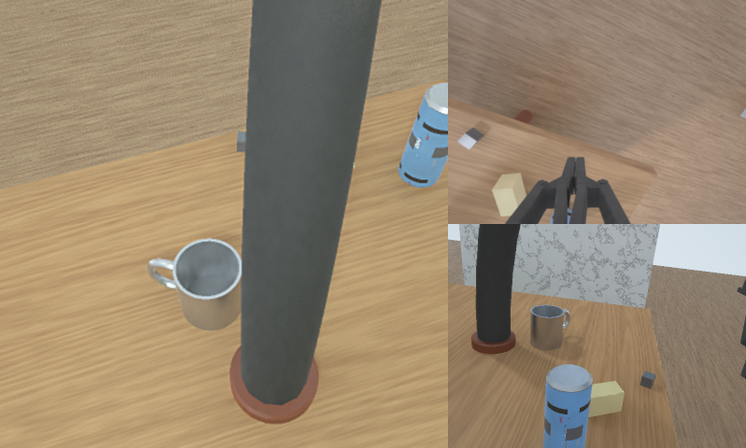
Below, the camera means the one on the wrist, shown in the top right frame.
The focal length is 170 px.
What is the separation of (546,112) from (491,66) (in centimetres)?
39.6

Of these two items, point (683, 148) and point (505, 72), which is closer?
point (505, 72)

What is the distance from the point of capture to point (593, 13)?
36.05 inches

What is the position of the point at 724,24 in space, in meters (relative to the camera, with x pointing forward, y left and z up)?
(0.974, -0.718, 0.489)

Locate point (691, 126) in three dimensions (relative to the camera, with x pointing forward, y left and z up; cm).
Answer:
(118.8, -64.5, -10.2)

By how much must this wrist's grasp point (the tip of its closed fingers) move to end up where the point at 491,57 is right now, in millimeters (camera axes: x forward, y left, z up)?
(793, 563, 354)

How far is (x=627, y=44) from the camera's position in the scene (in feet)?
3.215

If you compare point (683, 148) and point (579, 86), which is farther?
point (683, 148)

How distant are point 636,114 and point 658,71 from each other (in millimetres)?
302

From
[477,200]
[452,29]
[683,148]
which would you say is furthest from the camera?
[683,148]

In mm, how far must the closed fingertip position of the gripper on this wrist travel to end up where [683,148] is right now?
1272

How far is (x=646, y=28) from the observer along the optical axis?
0.957 metres

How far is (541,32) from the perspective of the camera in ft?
3.060

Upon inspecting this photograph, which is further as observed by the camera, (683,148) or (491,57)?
(683,148)

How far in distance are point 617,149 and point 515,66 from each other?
83.1 centimetres

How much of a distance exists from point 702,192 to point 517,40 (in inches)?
67.59

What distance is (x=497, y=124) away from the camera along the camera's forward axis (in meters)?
0.288

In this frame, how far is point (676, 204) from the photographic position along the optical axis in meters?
1.434

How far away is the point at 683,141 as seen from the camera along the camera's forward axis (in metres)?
1.225

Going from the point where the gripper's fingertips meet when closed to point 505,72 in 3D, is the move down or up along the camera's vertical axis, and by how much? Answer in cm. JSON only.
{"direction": "up", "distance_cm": 28.0}

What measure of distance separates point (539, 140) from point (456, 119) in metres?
0.134

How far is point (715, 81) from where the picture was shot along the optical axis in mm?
1086

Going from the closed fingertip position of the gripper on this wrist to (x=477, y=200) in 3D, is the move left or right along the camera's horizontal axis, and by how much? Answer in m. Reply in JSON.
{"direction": "left", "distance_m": 0.213}

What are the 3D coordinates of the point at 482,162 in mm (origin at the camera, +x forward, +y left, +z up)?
(311, 205, -90)

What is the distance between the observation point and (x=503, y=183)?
0.299m

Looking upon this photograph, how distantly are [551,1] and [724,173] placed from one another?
166.8cm

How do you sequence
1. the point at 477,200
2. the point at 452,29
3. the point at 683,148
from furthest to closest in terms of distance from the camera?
the point at 683,148
the point at 452,29
the point at 477,200
